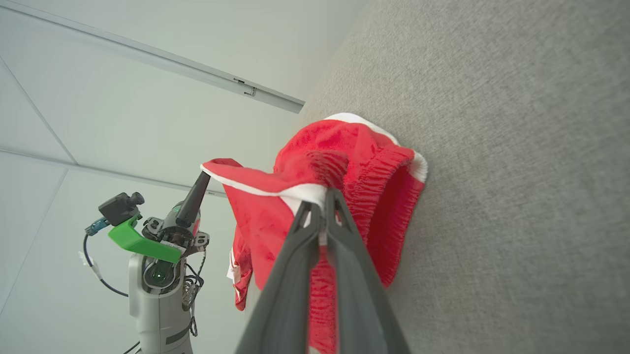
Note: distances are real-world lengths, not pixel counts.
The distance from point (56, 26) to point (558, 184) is 94.9 centimetres.
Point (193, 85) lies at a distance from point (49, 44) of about 35.8 centimetres.
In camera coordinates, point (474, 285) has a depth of 11.1 centimetres.
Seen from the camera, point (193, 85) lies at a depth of 75.4 centimetres.
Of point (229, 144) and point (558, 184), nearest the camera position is point (558, 184).
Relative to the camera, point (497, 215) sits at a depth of 10.4 centimetres.
